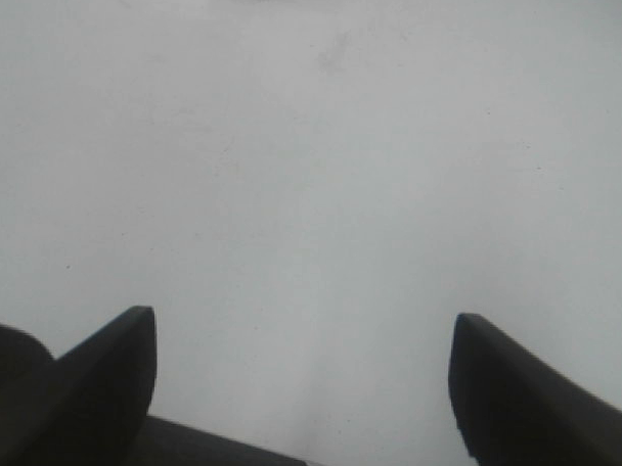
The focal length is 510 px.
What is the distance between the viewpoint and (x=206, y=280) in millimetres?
354

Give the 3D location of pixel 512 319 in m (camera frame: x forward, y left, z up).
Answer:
(0.377, -0.146, -0.063)

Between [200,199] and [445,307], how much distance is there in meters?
0.195

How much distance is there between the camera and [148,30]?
43.1cm

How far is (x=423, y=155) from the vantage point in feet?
1.386

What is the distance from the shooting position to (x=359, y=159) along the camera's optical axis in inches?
16.20

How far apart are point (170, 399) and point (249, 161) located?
0.586 ft

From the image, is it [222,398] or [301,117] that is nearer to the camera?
[222,398]

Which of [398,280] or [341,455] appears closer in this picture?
[341,455]

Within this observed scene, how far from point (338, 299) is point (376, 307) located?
0.028 m

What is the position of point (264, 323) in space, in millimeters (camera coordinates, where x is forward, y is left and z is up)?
(348, 31, -61)

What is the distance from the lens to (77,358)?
3.49 inches

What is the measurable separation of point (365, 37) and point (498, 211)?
0.648 ft

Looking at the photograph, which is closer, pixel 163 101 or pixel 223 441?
pixel 223 441

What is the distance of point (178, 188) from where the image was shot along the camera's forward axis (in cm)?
37.8

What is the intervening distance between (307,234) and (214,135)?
109 mm

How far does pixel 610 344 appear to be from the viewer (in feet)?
1.250

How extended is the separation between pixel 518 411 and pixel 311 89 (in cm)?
37.1

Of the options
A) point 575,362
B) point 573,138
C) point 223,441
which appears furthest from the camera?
point 573,138

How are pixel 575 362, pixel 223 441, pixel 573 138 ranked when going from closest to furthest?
pixel 223 441 < pixel 575 362 < pixel 573 138

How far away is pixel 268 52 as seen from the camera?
0.440 metres

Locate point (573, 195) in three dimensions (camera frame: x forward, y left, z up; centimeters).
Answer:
(42.9, -21.9, 3.1)

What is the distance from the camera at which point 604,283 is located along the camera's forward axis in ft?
1.314
